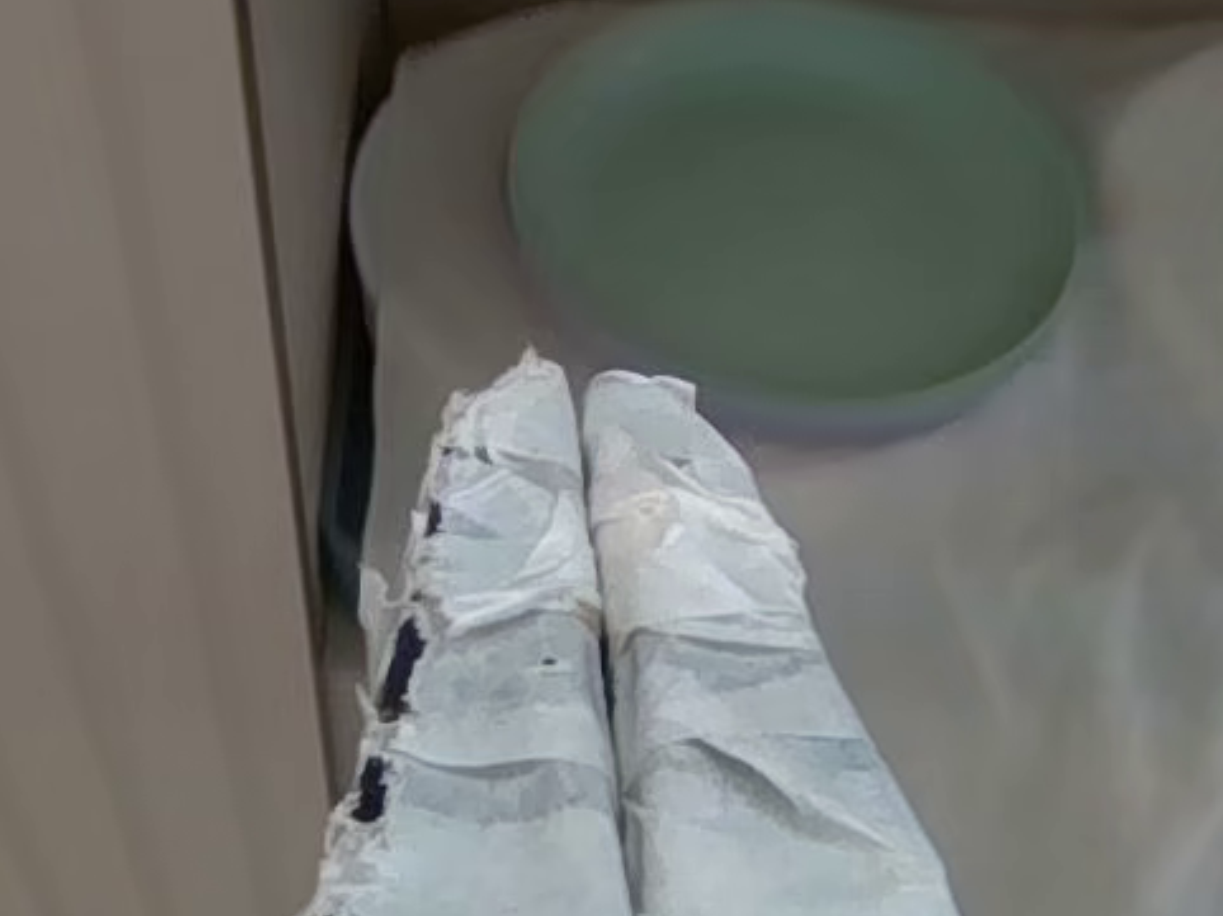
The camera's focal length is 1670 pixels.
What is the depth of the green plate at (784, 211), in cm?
57.3
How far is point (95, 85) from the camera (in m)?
0.345
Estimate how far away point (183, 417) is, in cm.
42.3
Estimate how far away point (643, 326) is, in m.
0.544
